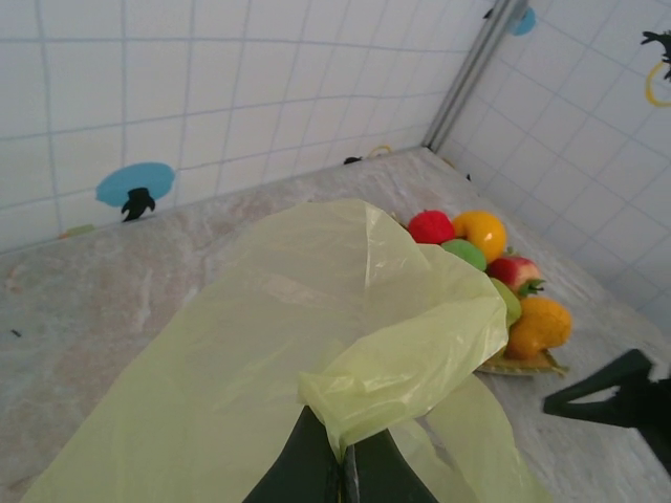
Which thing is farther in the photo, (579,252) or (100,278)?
(579,252)

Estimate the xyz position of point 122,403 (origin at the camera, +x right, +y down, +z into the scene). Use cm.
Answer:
(-17.1, 12.1, 32.9)

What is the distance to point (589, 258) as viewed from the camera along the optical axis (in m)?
0.754

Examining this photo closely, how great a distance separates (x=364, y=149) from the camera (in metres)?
0.748

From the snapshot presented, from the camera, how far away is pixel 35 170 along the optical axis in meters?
0.375

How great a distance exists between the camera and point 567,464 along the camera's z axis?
0.423 meters

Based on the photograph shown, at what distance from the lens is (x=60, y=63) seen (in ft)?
1.088

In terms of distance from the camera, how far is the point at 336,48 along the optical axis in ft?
1.743

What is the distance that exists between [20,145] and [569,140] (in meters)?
0.789

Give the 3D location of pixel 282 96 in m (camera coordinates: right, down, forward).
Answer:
(-0.066, -0.200, 0.525)

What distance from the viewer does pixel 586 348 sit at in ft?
1.853

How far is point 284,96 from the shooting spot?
52.8 cm

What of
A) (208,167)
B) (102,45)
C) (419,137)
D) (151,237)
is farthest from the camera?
(419,137)

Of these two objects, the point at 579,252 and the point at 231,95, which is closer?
the point at 231,95

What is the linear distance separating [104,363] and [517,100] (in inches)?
30.61

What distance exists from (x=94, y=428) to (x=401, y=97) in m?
0.646

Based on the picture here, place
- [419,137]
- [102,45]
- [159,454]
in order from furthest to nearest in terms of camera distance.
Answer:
[419,137] → [102,45] → [159,454]

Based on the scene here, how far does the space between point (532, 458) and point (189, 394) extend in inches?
13.54

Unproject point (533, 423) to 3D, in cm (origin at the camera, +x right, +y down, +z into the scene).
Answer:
(21.7, 18.6, 44.5)

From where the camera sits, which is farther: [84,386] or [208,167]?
[208,167]

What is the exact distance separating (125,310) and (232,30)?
298 millimetres

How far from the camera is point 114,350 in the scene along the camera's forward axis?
35.7 centimetres

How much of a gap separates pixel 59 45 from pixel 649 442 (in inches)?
21.40
